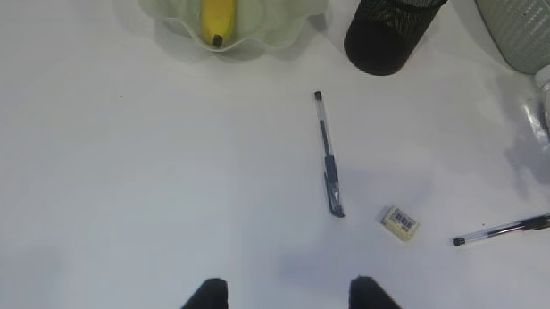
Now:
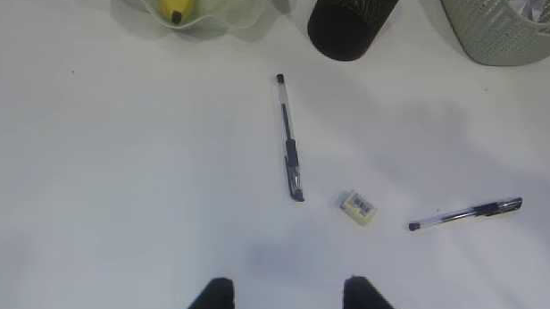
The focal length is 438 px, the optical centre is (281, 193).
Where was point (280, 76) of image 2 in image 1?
[318, 93]
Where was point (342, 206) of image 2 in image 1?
[383, 222]
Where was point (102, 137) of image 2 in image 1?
[148, 158]
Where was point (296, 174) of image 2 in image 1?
[336, 190]
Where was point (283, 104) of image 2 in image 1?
[321, 120]
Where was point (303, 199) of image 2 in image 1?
[343, 215]
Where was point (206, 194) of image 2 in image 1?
[247, 211]
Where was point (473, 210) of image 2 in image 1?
[520, 224]
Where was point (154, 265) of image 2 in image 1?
[199, 281]
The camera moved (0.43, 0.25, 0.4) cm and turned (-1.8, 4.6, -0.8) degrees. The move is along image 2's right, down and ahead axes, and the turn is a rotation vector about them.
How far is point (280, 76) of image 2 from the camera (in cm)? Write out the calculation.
Match in image 1: (318, 93)
Lens distortion: small
Corrected for the turn = (318, 93) rotated by (1.8, -4.6, 0.8) degrees = (284, 79)
Disparity in x = 284 - 280 = 4 px, too small to triangulate
Depth: about 48.3 cm
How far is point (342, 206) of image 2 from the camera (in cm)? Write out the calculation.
Match in image 1: (383, 222)
Lens distortion: small
Corrected for the turn = (383, 222) rotated by (1.8, -4.6, 0.8) degrees = (346, 209)
Disparity in x = 346 - 342 = 4 px, too small to triangulate
Depth: about 44.5 cm
